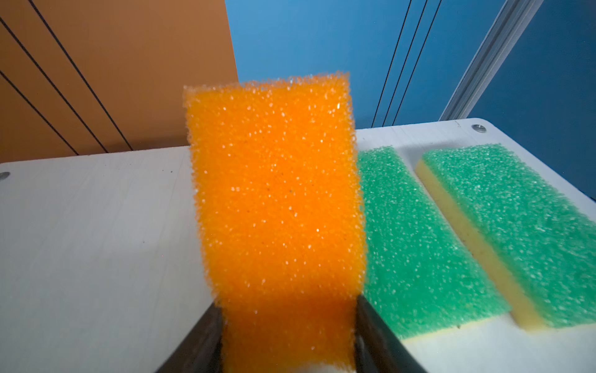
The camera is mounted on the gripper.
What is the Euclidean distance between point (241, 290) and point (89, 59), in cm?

I'd say 35.6 centimetres.

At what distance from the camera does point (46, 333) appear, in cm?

11.0 centimetres, roughly.

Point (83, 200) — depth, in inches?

Somewhere near 6.6 inches.

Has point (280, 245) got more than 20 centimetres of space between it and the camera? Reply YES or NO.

NO.

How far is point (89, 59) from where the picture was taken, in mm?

I'd estimate 267 millimetres.

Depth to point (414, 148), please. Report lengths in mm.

Maybe 202 millimetres.

